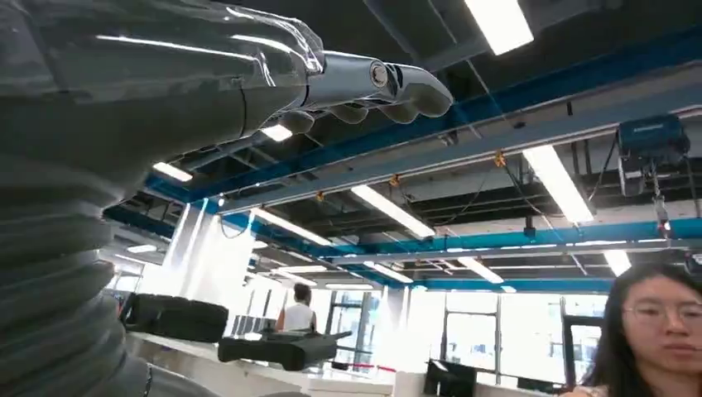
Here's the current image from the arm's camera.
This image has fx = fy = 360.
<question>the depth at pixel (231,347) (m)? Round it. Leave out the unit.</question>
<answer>0.62</answer>
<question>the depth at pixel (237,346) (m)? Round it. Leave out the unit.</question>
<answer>0.62</answer>
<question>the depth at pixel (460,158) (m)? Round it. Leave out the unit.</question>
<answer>2.44</answer>
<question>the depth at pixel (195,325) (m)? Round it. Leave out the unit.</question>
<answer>1.02</answer>
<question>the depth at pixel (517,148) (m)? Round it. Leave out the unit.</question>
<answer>2.25</answer>
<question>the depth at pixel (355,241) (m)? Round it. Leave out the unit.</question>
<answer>4.31</answer>
